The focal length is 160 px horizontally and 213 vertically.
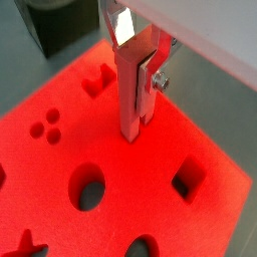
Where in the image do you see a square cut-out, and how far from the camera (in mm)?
(188, 181), 187 mm

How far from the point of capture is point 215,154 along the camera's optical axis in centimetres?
17.0

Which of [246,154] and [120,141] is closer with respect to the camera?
[120,141]

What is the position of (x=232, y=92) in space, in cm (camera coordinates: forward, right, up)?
(27.2, 18.7, 4.8)

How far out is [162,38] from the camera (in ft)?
0.31

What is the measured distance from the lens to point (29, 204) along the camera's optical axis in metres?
0.14

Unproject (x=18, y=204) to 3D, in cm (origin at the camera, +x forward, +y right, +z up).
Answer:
(14.1, -9.7, -5.1)

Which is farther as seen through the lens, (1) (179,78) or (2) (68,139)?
(1) (179,78)

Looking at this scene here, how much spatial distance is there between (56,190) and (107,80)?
0.13m

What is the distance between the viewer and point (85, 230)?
5.35 inches

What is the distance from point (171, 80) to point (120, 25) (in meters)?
0.18

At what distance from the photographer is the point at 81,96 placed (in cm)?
19.1

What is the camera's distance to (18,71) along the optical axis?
0.879ft

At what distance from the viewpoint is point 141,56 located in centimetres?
11.5

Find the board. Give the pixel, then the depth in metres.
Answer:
(60, 166), 0.157 metres

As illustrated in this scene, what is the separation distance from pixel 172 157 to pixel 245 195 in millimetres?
76

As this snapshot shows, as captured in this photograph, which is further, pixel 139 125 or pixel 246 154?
pixel 246 154

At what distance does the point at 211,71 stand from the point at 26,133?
0.999 feet

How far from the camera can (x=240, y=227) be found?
0.19 m
